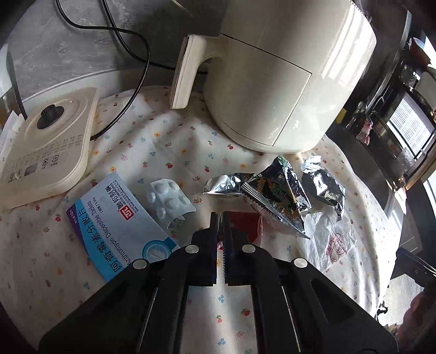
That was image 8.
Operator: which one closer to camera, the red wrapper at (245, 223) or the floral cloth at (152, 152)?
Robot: The red wrapper.
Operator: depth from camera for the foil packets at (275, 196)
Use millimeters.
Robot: Approximately 144 mm.
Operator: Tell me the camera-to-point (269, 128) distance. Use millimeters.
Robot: Approximately 192 mm.
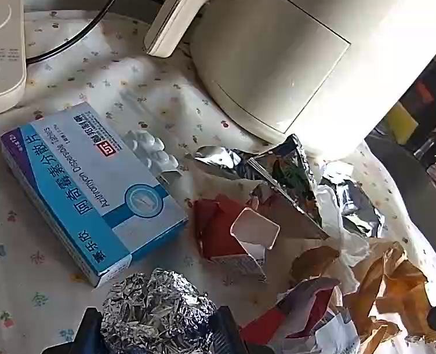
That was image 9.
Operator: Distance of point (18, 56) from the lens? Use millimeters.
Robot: Approximately 231 mm.
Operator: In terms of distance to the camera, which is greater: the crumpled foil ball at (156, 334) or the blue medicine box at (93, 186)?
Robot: The blue medicine box.
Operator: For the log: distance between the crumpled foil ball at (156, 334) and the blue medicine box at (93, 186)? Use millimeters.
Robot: Approximately 109 mm.
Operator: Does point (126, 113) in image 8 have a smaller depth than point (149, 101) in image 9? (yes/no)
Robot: Yes.
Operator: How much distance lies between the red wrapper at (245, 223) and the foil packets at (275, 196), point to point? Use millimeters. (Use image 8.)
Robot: Approximately 40 mm.
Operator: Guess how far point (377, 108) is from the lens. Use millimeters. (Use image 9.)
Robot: Approximately 351 mm.
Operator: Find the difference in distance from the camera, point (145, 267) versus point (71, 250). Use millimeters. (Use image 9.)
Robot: Approximately 27 mm.
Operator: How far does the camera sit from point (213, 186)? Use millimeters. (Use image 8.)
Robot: Approximately 161 mm.
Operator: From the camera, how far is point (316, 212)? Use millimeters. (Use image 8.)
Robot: Approximately 189 mm.
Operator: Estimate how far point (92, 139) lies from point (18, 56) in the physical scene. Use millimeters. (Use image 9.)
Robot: Approximately 106 mm.
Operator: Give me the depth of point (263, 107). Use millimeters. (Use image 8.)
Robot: Approximately 174 mm.
